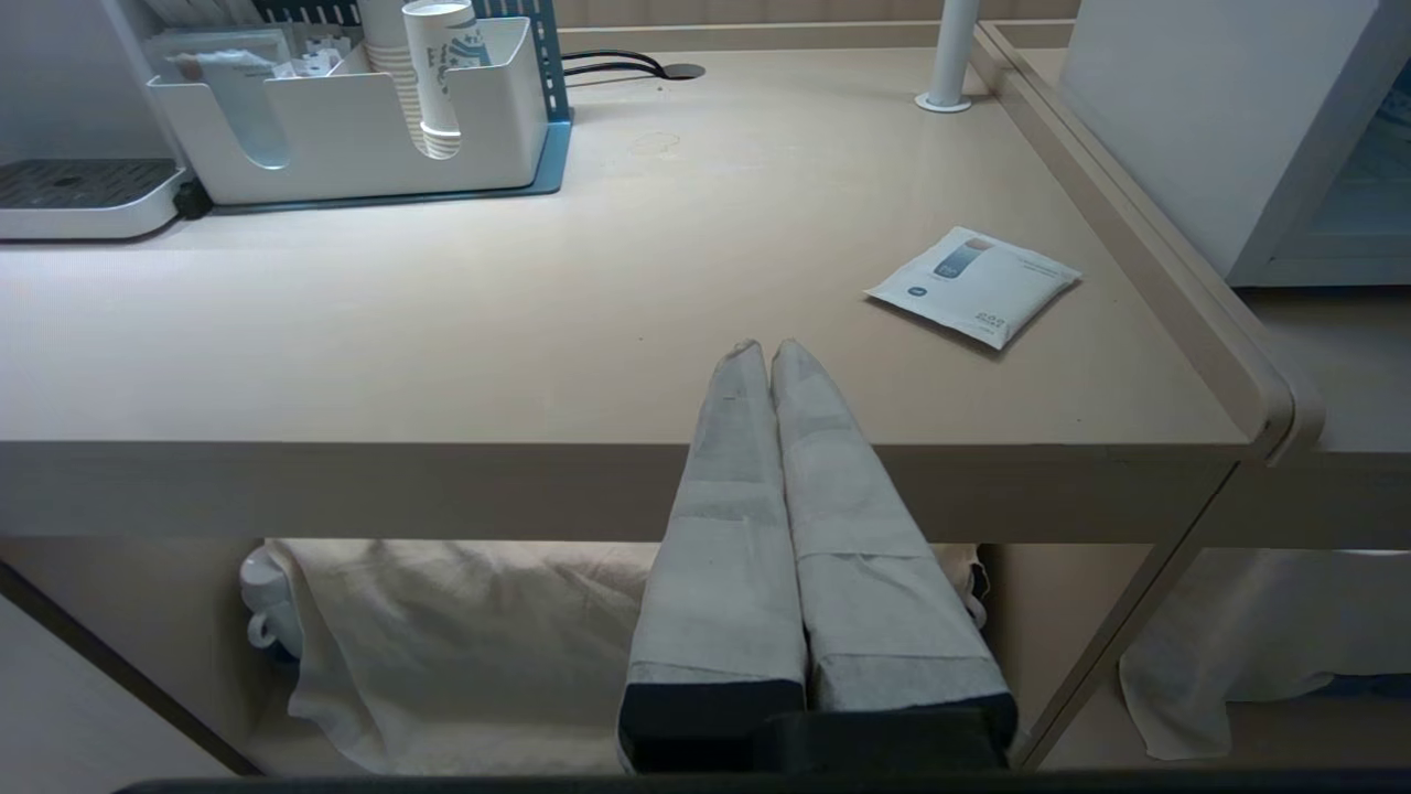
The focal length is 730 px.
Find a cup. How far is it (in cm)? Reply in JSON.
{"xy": [443, 56], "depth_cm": 56.5}
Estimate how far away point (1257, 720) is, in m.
0.778
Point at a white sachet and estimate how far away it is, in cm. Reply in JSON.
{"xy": [977, 285], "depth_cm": 50.2}
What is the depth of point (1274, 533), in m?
0.462
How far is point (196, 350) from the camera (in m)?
0.486
